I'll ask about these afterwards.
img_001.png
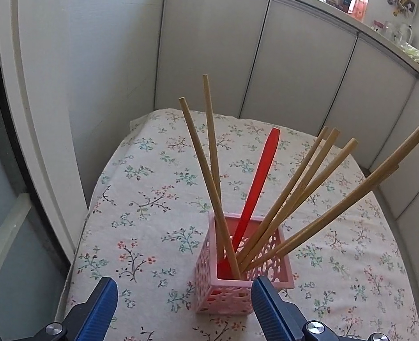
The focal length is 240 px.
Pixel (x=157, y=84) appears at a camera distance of 1.049 meters.
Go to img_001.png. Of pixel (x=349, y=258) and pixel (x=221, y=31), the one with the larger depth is pixel (x=221, y=31).
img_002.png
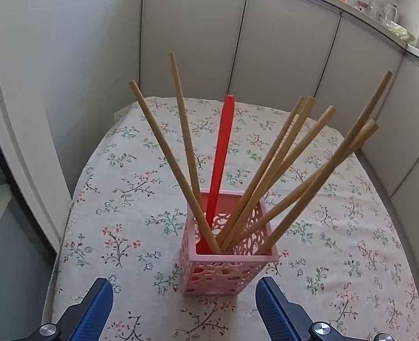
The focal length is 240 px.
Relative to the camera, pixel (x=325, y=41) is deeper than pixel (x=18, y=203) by 0.689 meters.
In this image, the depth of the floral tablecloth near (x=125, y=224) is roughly 0.299 meters.
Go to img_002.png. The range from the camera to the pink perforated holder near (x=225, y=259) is 0.181 meters.
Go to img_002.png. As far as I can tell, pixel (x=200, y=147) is 0.465 meters from the camera.
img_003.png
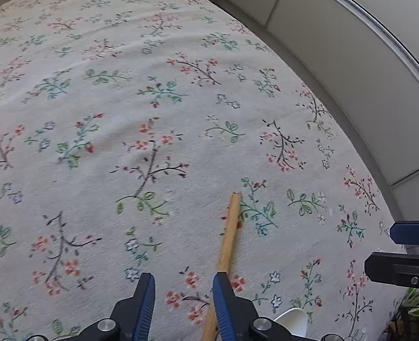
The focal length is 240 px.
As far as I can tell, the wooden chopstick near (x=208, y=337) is 0.128 meters from the camera.
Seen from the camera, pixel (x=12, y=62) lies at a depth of 0.201 meters.
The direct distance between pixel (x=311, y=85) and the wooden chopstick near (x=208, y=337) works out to 0.898 meters.
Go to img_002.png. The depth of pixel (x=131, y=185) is 0.357 meters.
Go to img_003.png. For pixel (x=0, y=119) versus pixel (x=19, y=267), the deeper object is pixel (x=0, y=119).
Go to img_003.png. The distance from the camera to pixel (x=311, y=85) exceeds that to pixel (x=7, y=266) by 0.703 meters.
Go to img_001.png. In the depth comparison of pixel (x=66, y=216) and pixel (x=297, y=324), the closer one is pixel (x=297, y=324).
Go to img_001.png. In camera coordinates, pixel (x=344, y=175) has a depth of 0.559 meters.
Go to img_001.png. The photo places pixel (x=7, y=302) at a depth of 0.129 meters.
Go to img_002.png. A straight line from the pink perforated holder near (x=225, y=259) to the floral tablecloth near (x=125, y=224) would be 0.172 meters long.
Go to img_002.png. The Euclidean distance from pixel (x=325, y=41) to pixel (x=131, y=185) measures 1.021 meters.
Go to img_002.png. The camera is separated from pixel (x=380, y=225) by 0.406 meters.
